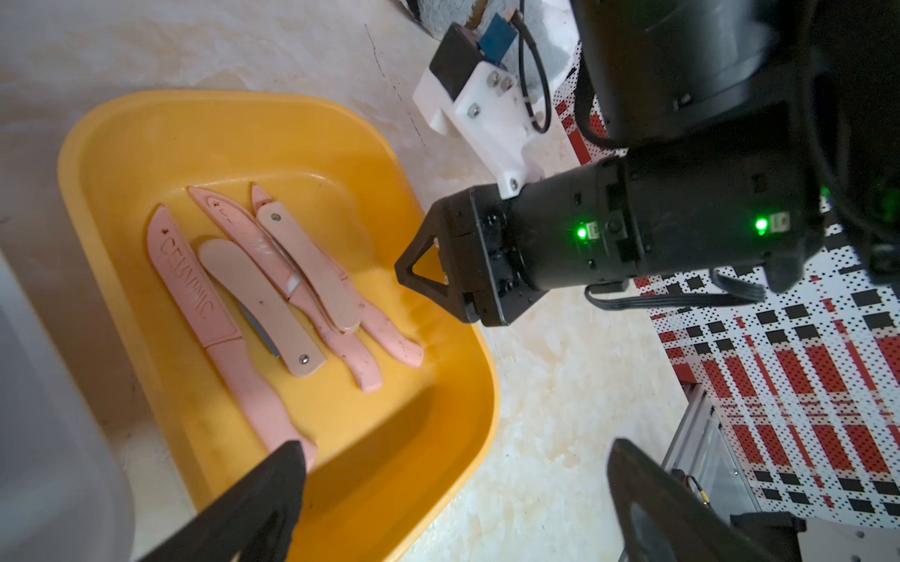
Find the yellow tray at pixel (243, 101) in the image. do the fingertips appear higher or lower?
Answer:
Lower
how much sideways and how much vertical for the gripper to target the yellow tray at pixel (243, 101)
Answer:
Left: 121 millimetres / up: 91 millimetres
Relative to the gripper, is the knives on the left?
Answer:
Yes
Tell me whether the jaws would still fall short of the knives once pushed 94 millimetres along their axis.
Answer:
Yes
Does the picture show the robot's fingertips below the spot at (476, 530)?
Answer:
No
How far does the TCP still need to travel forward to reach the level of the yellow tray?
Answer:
Roughly 144 millimetres
